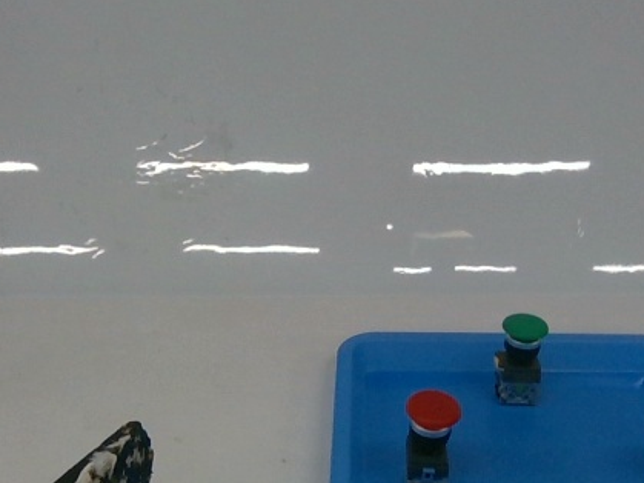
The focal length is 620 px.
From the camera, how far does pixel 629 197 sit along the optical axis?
0.725 meters

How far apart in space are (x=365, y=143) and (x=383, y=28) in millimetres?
133

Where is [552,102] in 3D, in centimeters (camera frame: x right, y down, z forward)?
(26.8, -16.2, 72.5)

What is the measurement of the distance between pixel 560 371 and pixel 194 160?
18.28 inches

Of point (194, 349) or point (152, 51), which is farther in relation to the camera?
point (152, 51)

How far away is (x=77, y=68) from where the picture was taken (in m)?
0.750

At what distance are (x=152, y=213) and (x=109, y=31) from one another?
0.212 meters

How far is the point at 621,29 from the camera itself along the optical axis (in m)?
0.721

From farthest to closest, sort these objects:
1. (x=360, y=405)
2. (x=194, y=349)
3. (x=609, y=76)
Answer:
(x=609, y=76) > (x=194, y=349) > (x=360, y=405)

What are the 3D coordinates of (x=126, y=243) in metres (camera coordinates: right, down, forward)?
(-0.230, 0.004, 0.746)

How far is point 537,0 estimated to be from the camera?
72.5 cm

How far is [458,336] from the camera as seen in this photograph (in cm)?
57.3

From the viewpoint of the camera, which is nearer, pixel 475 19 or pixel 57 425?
pixel 57 425

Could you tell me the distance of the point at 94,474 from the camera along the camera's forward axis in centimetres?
8.1

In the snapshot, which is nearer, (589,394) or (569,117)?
(589,394)

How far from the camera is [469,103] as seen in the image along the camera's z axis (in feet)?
2.387

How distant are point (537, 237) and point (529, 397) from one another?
0.874 feet

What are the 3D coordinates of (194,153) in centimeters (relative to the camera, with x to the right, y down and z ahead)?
(-14.8, -10.1, 74.0)

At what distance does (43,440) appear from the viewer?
0.504 m

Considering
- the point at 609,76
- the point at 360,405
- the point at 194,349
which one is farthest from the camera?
the point at 609,76

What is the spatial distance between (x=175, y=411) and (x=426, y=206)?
0.369 meters

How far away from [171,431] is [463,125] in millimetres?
466

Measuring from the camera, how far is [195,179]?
741 millimetres
